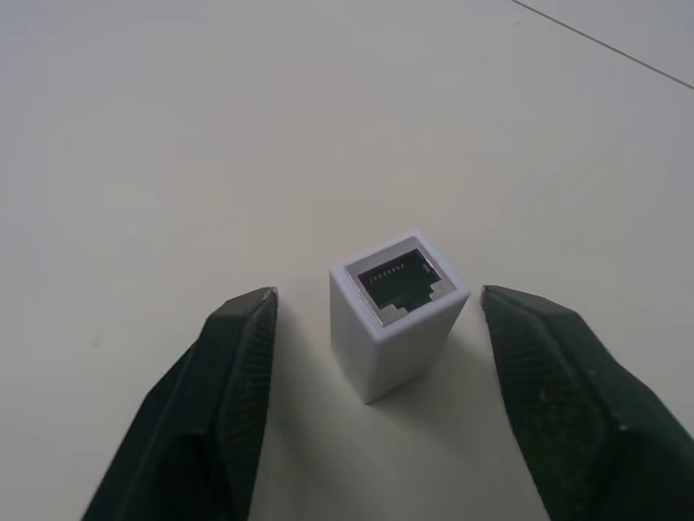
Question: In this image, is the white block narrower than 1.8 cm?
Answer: Nope.

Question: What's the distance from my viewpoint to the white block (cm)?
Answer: In this image, the depth of the white block is roughly 8.2 cm.

